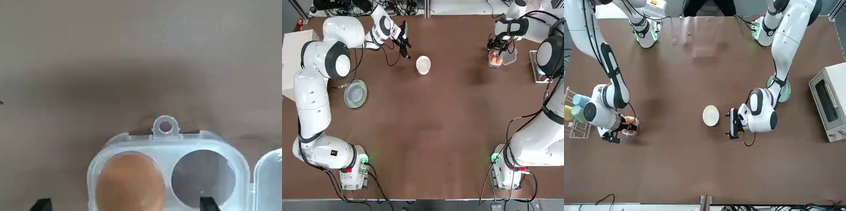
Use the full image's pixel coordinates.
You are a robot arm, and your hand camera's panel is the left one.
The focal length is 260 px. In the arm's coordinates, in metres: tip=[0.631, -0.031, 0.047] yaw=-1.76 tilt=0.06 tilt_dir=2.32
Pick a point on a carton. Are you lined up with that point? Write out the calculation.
Carton: at (179, 210)
Going straight down, the gripper lands at: (128, 199)
Offset right in the image ~ 0.031 m
Offset up in the image ~ -0.013 m
Image right, in the arm's axes = (cos(yaw), sin(yaw)) = (cos(-1.76), sin(-1.76)) = (-0.188, -0.982)
Image up, in the arm's axes = (-sin(yaw), cos(yaw)) = (0.982, -0.188)
Move = offset right * image right + offset up * image up = 0.031 * (-0.188, -0.982) + (-0.013) * (0.982, -0.188) = (-0.019, -0.028) m
Target = tip + move = (0.631, -0.031) + (-0.019, -0.028) = (0.612, -0.059) m
Length of the move = sqrt((-0.019)**2 + (-0.028)**2) = 0.034 m
Lined up (within 0.02 m)? 0.034 >= 0.02, so no
